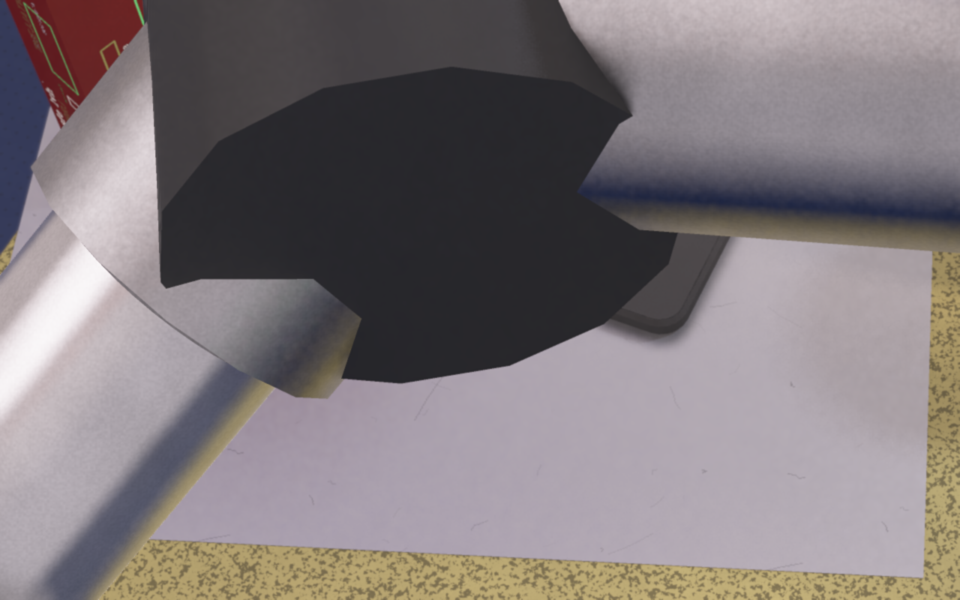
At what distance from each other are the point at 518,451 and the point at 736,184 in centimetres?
42.7

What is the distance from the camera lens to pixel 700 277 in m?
0.915

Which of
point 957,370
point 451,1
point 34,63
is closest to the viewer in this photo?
point 451,1

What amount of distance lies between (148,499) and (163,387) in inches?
1.11

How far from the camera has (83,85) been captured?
921mm

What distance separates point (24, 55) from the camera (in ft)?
7.221

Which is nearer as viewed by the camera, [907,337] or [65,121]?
[907,337]

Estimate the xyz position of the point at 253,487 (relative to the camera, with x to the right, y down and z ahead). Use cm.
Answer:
(-8.0, 6.6, 90.0)

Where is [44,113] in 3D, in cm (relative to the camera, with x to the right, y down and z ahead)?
(-36.8, -15.8, 216.3)

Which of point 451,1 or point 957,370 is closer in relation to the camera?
point 451,1

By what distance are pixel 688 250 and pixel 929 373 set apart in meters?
0.097

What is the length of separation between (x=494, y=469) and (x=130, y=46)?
397mm

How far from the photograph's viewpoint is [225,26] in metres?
0.476

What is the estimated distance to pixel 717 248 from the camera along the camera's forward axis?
3.025 ft

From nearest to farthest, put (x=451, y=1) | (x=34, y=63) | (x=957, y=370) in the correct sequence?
(x=451, y=1) < (x=957, y=370) < (x=34, y=63)

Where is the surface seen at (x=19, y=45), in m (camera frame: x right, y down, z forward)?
(-0.397, -0.220, 2.208)

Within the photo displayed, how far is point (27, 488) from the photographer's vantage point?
0.518 metres

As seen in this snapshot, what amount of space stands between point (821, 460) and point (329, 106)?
452mm

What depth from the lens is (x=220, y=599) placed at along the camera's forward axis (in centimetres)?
87.7

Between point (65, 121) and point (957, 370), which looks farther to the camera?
point (65, 121)

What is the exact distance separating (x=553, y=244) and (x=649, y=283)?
41.5cm

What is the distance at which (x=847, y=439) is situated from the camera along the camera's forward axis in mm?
881

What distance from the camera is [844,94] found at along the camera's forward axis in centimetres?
45.6
